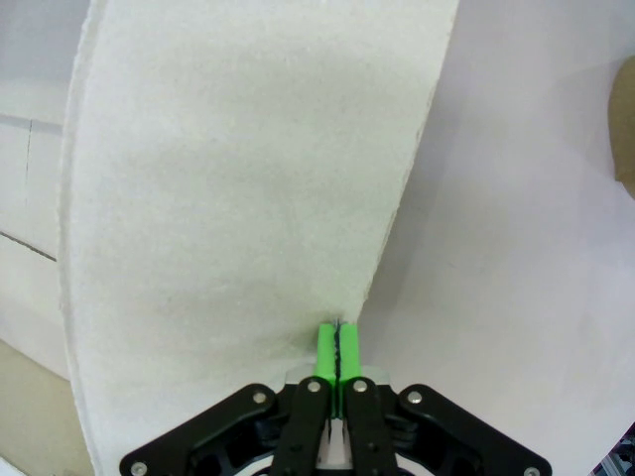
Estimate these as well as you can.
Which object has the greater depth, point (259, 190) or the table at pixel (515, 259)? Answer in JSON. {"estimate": "table at pixel (515, 259)"}
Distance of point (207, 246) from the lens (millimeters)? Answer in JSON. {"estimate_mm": 112}
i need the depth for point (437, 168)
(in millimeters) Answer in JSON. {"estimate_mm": 176}
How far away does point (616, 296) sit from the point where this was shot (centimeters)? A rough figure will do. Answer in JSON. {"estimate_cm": 19}
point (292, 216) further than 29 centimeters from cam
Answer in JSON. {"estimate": false}
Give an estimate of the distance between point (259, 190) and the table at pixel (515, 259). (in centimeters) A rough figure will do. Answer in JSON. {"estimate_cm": 16}
